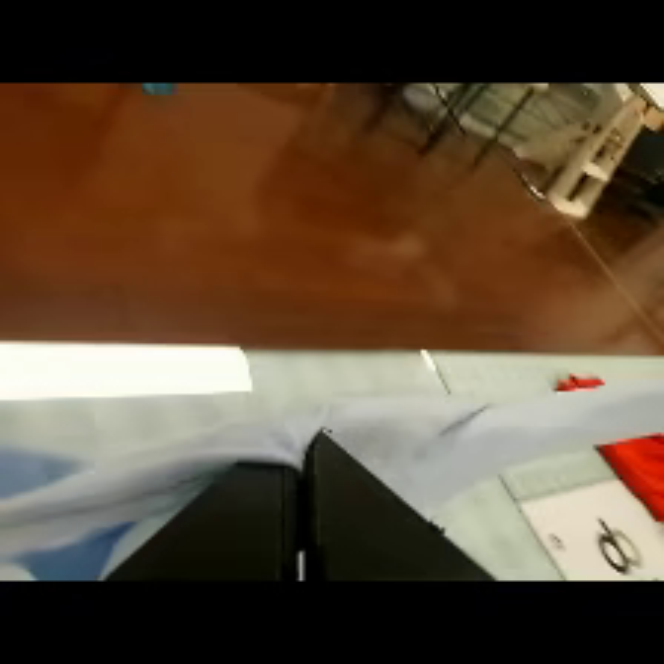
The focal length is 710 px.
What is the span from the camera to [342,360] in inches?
37.58

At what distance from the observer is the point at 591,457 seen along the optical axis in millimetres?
1246

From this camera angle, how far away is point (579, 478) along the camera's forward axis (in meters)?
1.18

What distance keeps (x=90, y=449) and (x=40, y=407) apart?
0.06 metres

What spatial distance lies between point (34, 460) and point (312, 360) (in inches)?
15.56

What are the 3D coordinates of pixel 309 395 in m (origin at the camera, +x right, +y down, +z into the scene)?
(0.000, 0.064, 0.876)

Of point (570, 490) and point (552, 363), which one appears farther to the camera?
point (552, 363)

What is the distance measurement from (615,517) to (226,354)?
0.75m

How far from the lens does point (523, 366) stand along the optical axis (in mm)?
1285

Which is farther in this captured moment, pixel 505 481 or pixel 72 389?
pixel 505 481

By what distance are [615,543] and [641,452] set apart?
11.08 inches

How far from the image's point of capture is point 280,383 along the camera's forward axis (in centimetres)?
85.2

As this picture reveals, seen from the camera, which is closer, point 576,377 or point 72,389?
point 72,389

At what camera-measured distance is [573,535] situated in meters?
1.07

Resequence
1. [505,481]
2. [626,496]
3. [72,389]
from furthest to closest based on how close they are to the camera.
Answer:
[626,496], [505,481], [72,389]

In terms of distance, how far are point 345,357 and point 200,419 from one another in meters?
0.28

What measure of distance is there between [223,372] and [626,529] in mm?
772

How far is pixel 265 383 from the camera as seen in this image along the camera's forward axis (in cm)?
83.7

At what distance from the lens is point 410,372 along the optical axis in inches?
41.13

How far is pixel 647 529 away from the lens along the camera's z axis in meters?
1.22

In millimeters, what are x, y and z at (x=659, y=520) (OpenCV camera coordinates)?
(621, 314, 1263)

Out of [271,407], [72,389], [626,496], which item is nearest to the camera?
[72,389]

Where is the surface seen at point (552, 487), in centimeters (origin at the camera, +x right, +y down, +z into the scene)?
(38.0, 22.6, 111.2)
